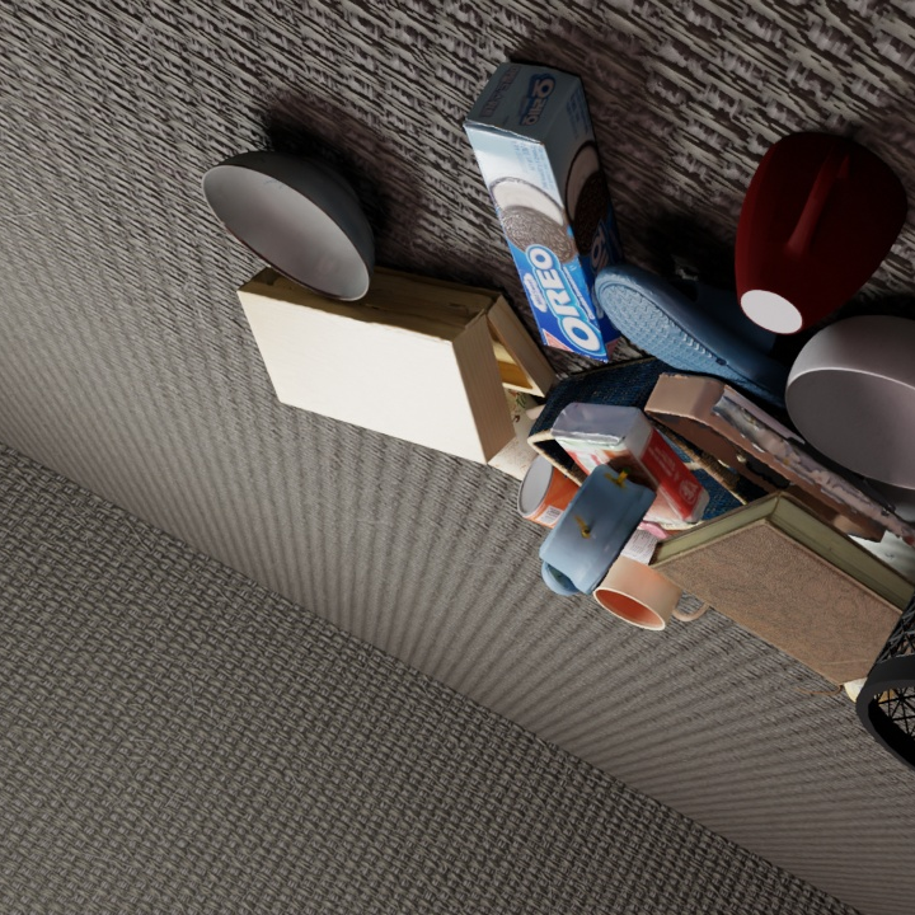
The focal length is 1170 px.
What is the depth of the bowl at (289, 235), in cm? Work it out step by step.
Edge pixels: (208, 170), (366, 294)
Real span ≈ 15.6 cm
Span in pixels = √((366 - 208)² + (294 - 170)²) = 201 px
Distance from the camera = focal length × real span / span in pixels = 1170 × 15.6 / 201 = 90.8 cm
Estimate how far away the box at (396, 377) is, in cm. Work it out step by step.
Edge pixels: (238, 295), (548, 390)
Real span ≈ 28.2 cm
Span in pixels = √((548 - 238)² + (390 - 295)²) = 324 px
Distance from the camera = focal length × real span / span in pixels = 1170 × 28.2 / 324 = 101.8 cm
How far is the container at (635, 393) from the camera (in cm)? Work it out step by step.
Edge pixels: (533, 421), (764, 493)
Real span ≈ 19.9 cm
Span in pixels = √((764 - 533)² + (493 - 421)²) = 242 px
Distance from the camera = focal length × real span / span in pixels = 1170 × 19.9 / 242 = 96.2 cm
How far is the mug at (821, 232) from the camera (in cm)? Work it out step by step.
Edge pixels: (797, 131), (797, 332)
Real span ≈ 10.7 cm
Span in pixels = 332 - 131 = 201 px
Distance from the camera = focal length × real span / span in pixels = 1170 × 10.7 / 201 = 62.3 cm
